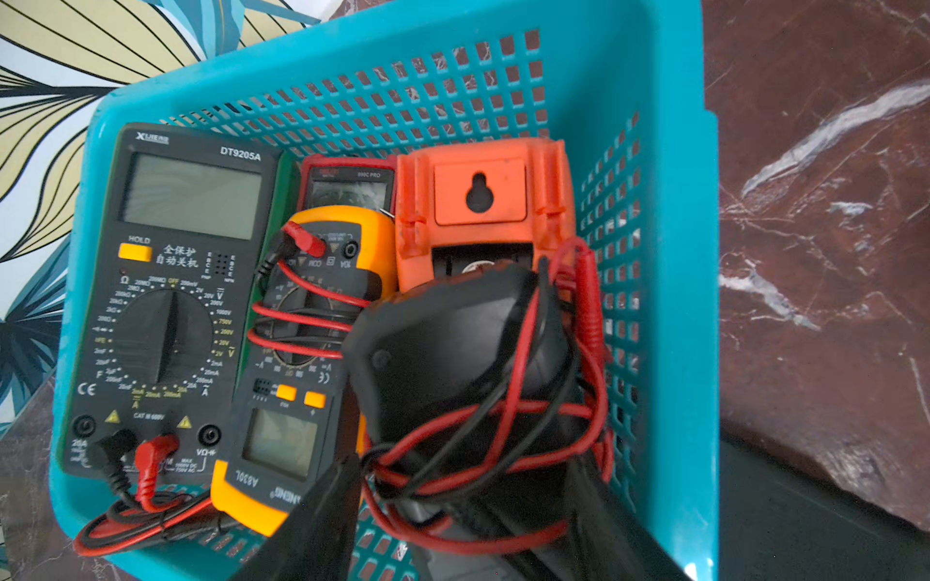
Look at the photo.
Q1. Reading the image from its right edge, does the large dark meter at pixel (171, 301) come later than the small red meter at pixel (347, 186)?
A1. yes

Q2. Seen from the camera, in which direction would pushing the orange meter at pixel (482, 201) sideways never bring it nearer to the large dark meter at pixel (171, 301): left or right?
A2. right

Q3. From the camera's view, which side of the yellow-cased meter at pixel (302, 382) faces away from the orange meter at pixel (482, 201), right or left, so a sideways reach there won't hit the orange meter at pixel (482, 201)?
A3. left

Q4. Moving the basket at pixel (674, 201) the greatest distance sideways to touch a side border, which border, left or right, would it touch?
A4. left

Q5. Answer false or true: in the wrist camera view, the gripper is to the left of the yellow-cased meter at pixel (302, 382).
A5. false

